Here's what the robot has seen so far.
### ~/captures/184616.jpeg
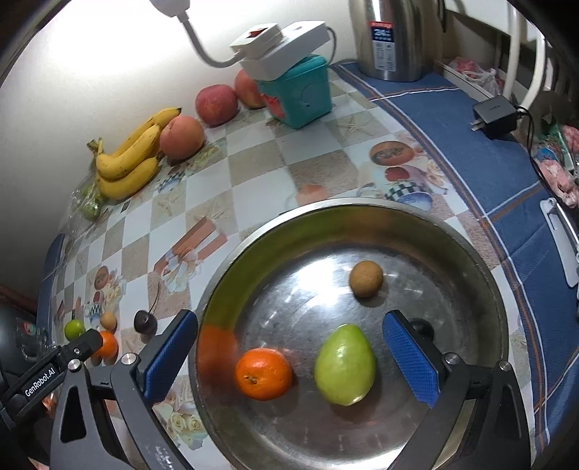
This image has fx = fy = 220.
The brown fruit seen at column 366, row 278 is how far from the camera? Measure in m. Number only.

0.146

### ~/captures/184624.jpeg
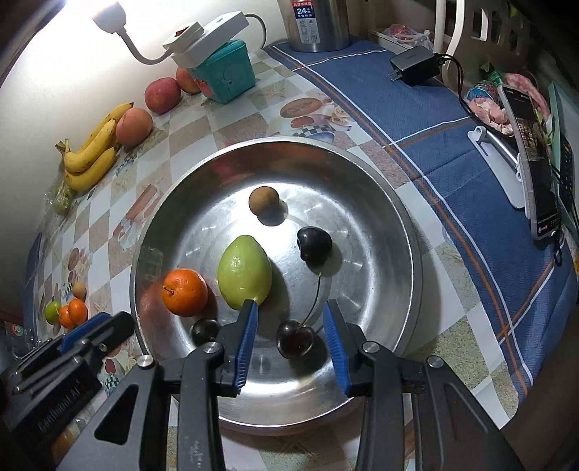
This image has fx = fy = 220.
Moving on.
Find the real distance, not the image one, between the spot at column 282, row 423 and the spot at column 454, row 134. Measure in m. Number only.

0.329

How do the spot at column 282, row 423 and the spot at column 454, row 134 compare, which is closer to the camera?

spot at column 282, row 423

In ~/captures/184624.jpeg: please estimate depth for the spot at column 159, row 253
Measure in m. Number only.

0.188

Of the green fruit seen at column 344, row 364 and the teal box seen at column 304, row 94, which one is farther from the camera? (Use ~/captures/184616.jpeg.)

teal box

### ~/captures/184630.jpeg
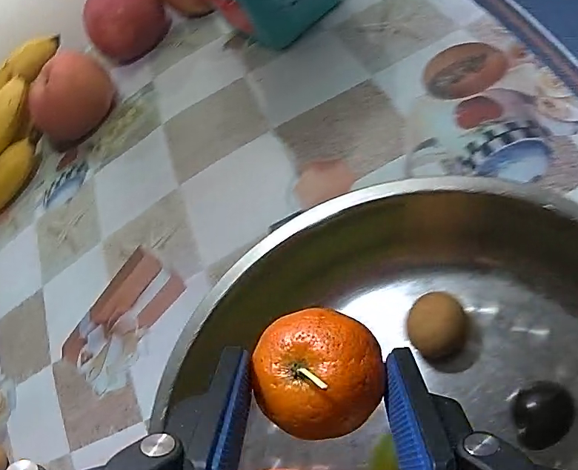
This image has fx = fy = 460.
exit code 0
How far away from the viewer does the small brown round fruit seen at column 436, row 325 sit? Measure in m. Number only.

0.167

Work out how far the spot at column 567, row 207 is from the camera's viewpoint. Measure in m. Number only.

0.151

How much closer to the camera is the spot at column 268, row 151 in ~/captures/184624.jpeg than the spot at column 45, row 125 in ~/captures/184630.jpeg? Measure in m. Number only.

0.136

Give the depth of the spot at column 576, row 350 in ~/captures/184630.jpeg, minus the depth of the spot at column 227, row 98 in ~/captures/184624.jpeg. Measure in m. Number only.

-0.110

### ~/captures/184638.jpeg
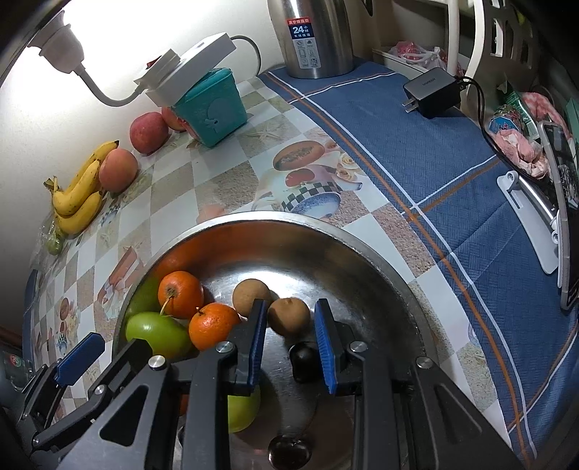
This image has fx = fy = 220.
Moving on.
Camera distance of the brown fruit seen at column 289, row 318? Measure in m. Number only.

0.125

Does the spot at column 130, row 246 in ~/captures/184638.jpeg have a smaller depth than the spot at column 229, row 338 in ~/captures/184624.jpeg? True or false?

False.

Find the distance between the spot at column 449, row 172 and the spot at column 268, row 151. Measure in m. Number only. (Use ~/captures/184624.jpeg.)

0.182

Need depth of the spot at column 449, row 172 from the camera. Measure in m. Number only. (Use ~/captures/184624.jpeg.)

0.171

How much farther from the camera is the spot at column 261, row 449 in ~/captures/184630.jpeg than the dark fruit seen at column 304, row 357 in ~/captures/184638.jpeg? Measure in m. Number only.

0.080

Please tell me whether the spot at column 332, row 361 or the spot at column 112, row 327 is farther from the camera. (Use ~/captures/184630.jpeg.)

spot at column 112, row 327

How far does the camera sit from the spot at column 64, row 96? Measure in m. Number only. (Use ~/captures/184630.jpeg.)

0.308

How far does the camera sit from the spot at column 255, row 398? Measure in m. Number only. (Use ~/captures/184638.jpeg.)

0.108

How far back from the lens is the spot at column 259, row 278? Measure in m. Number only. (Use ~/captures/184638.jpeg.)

0.162

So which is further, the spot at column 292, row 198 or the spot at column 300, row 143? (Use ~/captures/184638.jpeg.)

spot at column 300, row 143

